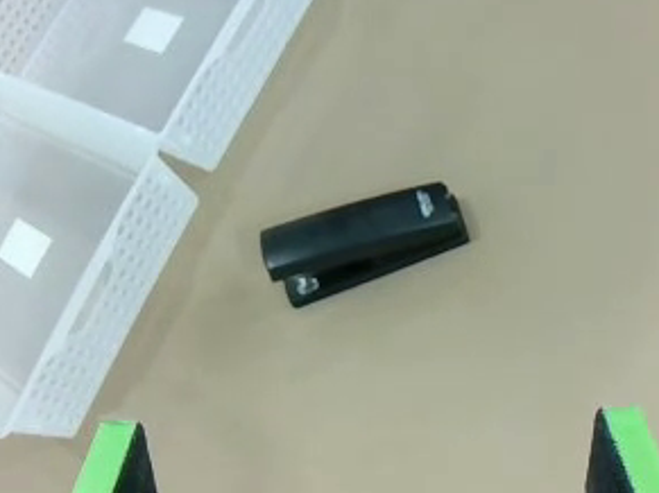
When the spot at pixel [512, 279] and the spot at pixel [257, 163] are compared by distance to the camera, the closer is the spot at pixel [512, 279].
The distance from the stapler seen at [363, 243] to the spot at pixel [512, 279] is 4 in.
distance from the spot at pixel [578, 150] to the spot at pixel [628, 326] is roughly 4 in
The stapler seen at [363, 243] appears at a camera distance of 18 in.
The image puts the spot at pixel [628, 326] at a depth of 17 in.
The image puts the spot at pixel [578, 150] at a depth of 19 in.
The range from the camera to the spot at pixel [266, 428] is 20 in.
